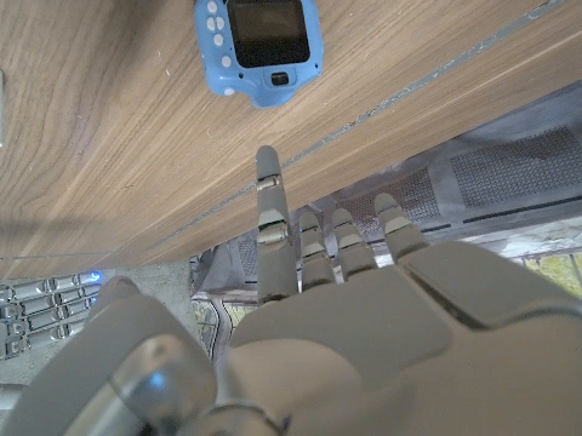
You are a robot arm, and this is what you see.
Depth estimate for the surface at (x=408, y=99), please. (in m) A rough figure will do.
0.36 meters
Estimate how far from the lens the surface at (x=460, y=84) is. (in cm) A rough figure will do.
36 centimeters
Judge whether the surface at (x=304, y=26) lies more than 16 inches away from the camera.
No
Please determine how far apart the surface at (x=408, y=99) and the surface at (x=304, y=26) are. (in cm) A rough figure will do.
23 centimeters
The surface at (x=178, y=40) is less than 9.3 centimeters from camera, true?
No
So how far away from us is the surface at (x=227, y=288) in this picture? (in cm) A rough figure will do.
88 centimeters
